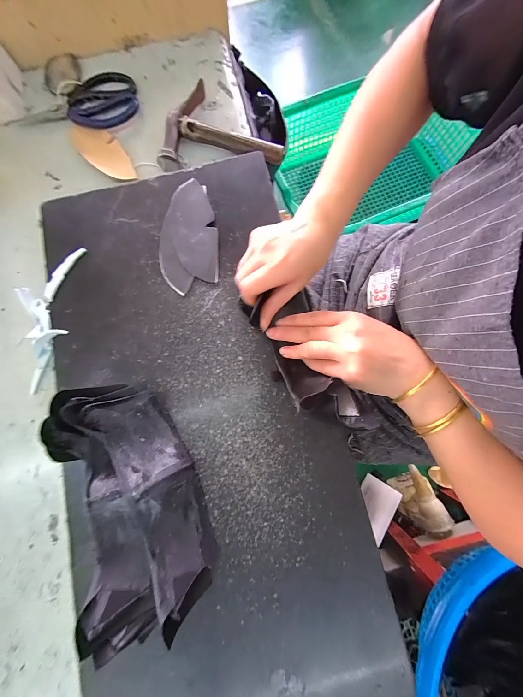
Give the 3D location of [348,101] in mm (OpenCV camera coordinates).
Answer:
(211, -602, 634)

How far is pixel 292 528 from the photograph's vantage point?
0.849 feet

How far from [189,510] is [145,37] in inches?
27.36

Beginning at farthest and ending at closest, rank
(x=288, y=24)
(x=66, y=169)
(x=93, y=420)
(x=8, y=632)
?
1. (x=288, y=24)
2. (x=66, y=169)
3. (x=8, y=632)
4. (x=93, y=420)

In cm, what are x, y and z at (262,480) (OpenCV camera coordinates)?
(0.1, 13.6, 26.8)

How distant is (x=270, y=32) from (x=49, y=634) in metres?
2.376

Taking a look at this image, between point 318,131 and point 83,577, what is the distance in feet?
3.128

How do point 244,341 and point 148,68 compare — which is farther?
point 148,68

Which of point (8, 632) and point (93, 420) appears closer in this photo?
point (93, 420)

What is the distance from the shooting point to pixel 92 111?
1.303ft

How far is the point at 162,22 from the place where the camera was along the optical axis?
414 millimetres

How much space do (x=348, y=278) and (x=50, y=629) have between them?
1.810 feet

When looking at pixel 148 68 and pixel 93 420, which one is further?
pixel 148 68

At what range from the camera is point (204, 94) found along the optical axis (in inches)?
15.59

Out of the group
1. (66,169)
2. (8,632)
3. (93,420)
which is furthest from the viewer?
(66,169)

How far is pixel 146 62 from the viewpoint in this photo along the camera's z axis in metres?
0.411

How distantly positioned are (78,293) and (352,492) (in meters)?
0.380

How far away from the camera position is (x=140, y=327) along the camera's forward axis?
0.996 ft

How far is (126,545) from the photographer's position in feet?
0.776

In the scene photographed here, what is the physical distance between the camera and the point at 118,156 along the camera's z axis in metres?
0.378

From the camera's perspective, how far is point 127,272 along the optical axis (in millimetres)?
319

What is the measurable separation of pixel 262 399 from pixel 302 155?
0.733 meters

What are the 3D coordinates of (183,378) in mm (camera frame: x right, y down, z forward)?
(-88, 33, 292)
